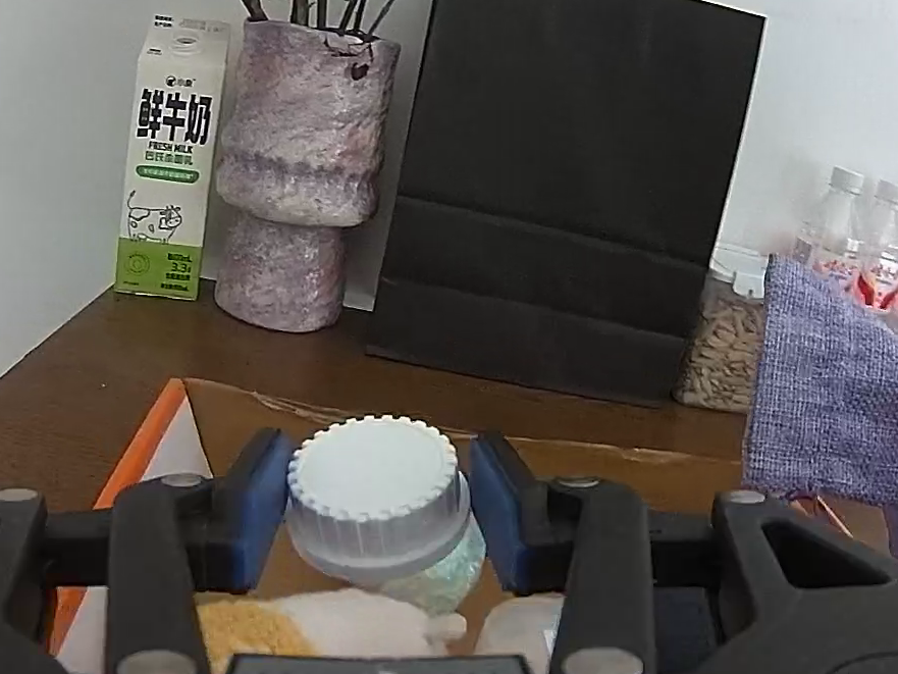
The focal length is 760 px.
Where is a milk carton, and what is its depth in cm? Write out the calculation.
Position in the image: (170, 127)
Endpoints: (152, 294), (187, 21)
Size in pixels = √((187 − 152)² + (294 − 21)²) = 275 px
Real size ≈ 23.5 cm
Depth = focal length × real size ÷ size in pixels = 760 × 23.5 ÷ 275 = 64.9 cm
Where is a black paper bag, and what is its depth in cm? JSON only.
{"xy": [578, 118], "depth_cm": 57.0}
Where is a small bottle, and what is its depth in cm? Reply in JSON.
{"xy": [827, 243], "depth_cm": 63.9}
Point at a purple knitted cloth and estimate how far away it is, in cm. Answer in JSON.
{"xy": [849, 413], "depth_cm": 19.4}
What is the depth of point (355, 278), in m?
0.694
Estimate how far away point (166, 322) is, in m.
0.607
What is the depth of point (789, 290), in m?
0.221
